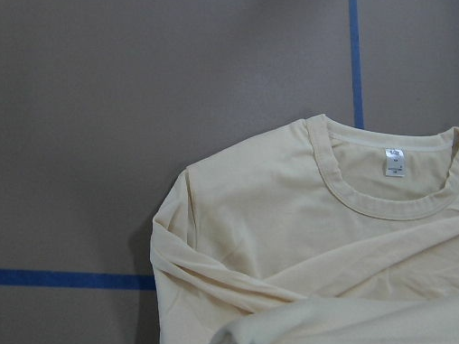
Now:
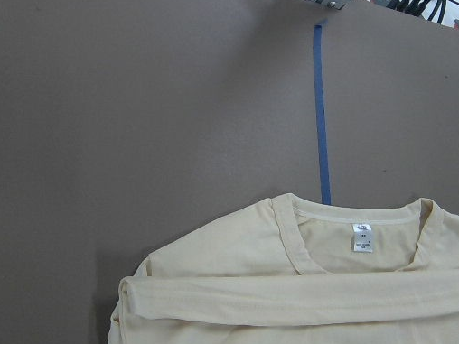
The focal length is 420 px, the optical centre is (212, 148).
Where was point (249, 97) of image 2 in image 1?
[284, 19]
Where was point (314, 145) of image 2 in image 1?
[349, 70]
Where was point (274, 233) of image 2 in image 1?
[308, 152]
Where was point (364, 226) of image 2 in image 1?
[397, 151]
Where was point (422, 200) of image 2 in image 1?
[455, 129]
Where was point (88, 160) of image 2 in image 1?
[126, 74]
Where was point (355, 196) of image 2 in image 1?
[388, 122]
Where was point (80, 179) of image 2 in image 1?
[118, 92]
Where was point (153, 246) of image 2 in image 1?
[189, 160]
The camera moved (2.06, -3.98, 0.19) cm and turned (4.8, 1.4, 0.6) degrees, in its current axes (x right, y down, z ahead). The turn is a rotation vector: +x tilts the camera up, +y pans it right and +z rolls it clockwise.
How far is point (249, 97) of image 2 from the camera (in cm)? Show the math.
Same point in image 1: (284, 19)
Lens distortion: small
Corrected for the turn = (284, 19) rotated by (-4.8, -1.4, -0.6) degrees = (271, 56)
Parallax in y = 56 − 97 = -41 px
Pixels from centre = 56 − 148 = -92 px
Depth = (focal length × move down − pixels from centre × move ahead) / parallax = (420 × (-3.98) − (-92) × 0.19) / (-41) = (-1671.6 − (-17.48)) / (-41) = -1654.12 / (-41) = 40.3 cm
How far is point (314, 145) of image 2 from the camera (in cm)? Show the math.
Same point in image 1: (349, 70)
Lens distortion: small
Corrected for the turn = (349, 70) rotated by (-4.8, -1.4, -0.6) degrees = (336, 105)
Parallax in y = 105 − 145 = -40 px
Pixels from centre = 105 − 148 = -43 px
Depth = (focal length × move down − pixels from centre × move ahead) / parallax = (420 × (-3.98) − (-43) × 0.19) / (-40) = (-1671.6 − (-8.17)) / (-40) = -1663.43 / (-40) = 41.6 cm
